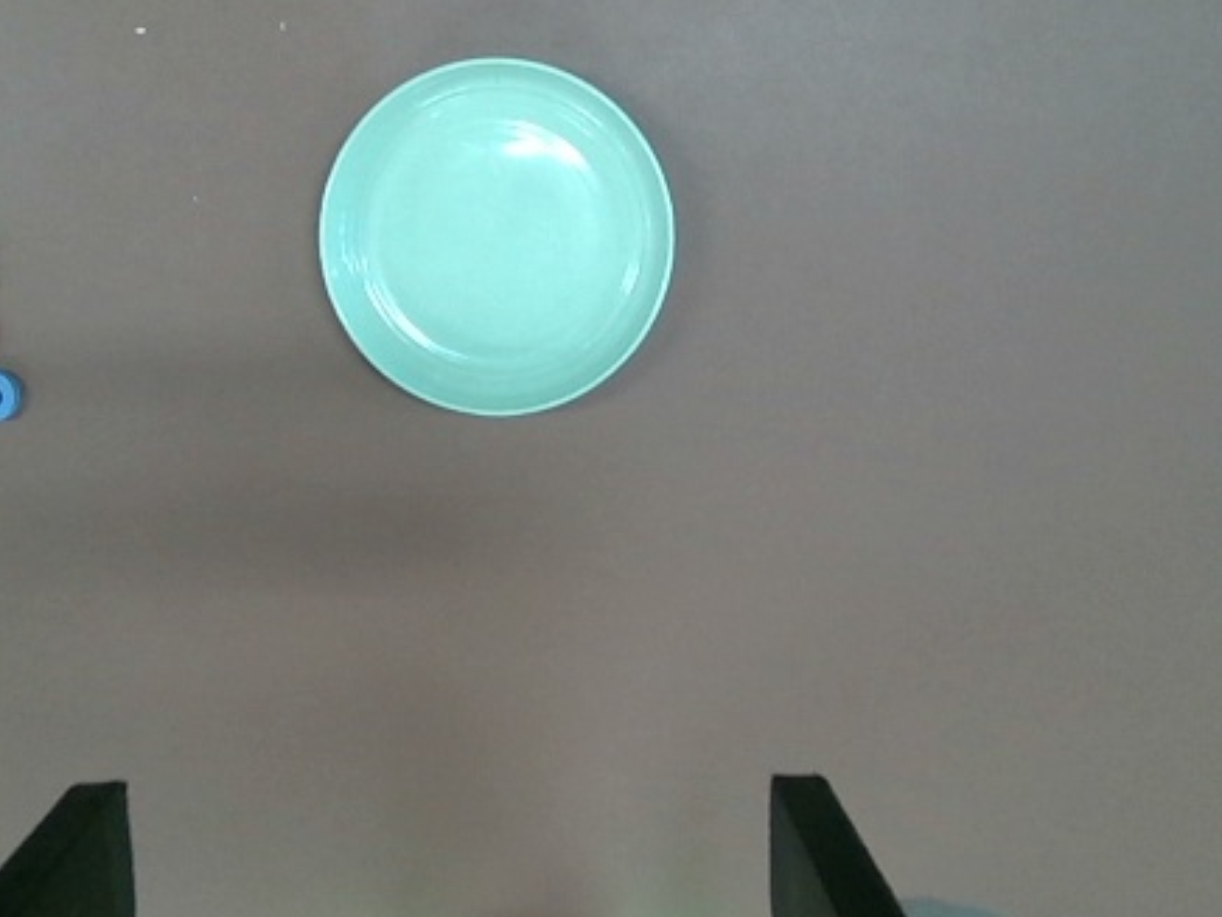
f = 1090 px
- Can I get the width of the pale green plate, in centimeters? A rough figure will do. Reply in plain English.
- The pale green plate is approximately 20 cm in width.
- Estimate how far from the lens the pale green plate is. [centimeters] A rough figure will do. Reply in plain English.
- The camera's distance to the pale green plate comes out to 63 cm.
